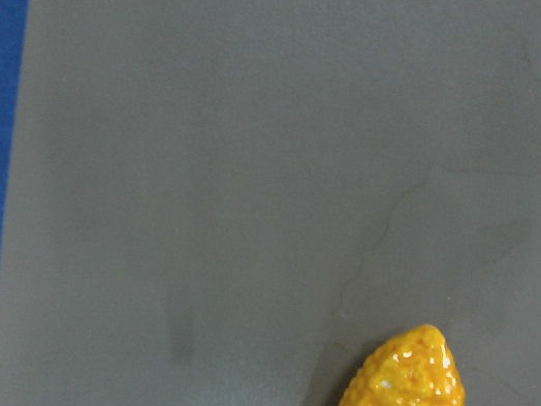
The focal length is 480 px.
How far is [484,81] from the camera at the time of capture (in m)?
0.15

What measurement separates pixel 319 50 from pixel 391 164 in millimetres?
43

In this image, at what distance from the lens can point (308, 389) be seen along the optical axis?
0.17 meters

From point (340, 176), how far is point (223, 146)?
3.9 cm

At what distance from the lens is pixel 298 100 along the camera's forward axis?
0.15 meters

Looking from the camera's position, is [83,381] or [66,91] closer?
[66,91]

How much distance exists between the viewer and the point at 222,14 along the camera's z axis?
14.4 centimetres

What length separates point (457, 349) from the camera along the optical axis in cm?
16.8

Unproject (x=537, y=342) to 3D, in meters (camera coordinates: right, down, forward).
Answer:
(0.096, 0.050, 0.168)

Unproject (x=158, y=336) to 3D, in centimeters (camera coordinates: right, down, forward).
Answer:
(-3.9, 4.6, 16.5)

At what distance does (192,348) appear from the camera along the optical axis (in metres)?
0.17

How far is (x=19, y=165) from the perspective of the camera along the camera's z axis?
15.3 centimetres

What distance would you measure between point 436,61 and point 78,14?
109mm

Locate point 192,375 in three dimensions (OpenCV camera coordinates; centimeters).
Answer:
(-2.8, 6.2, 16.9)

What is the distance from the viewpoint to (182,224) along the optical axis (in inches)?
6.20

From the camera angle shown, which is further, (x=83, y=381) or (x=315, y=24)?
(x=83, y=381)

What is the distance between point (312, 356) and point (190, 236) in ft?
0.20

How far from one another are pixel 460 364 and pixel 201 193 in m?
0.11

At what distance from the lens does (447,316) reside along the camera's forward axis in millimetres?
165

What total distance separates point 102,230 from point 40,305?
3.5 cm

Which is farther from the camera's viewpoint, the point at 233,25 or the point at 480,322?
the point at 480,322
